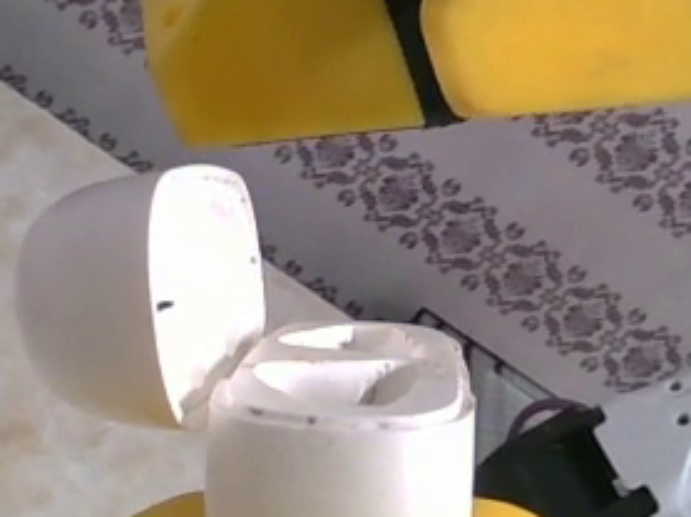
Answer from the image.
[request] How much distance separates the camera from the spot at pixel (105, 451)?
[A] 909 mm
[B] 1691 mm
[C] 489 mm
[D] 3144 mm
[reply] C
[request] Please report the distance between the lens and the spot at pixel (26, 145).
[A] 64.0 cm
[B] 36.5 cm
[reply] A
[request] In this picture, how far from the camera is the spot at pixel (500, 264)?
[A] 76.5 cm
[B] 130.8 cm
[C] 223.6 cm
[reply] A
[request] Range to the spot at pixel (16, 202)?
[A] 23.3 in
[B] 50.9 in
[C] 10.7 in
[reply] A
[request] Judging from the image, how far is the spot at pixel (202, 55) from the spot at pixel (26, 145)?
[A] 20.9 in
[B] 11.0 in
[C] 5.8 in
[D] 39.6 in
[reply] A
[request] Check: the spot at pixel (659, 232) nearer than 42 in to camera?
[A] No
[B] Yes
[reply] B
